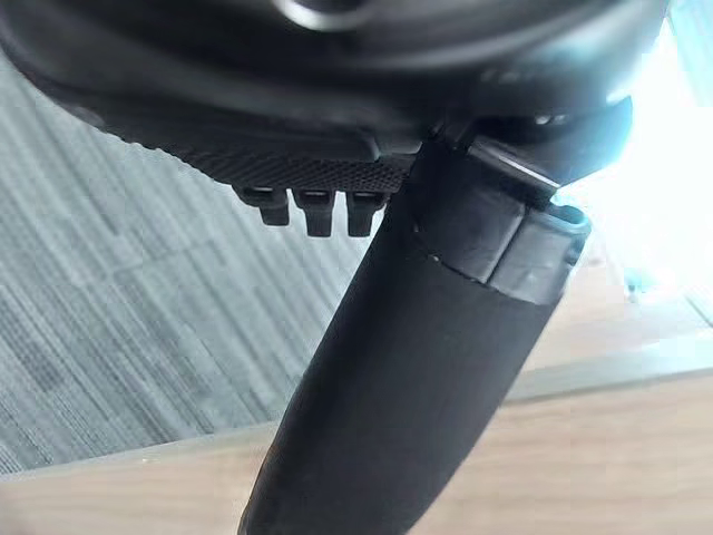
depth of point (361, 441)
5.6 centimetres.
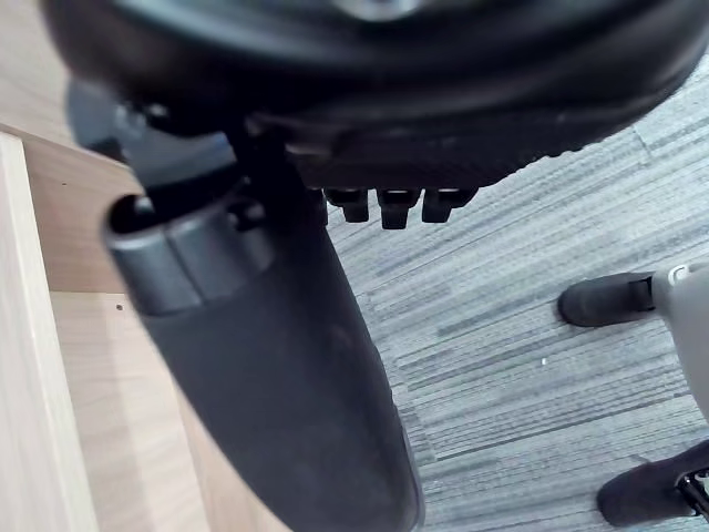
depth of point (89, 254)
52.1 centimetres.
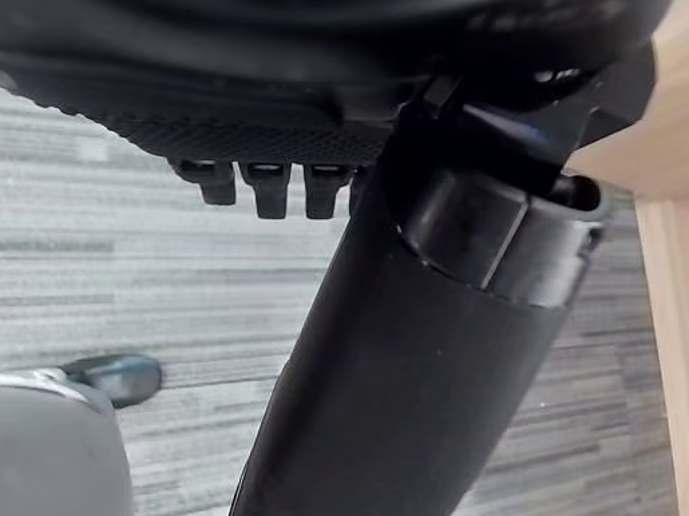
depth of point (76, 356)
51.3 centimetres.
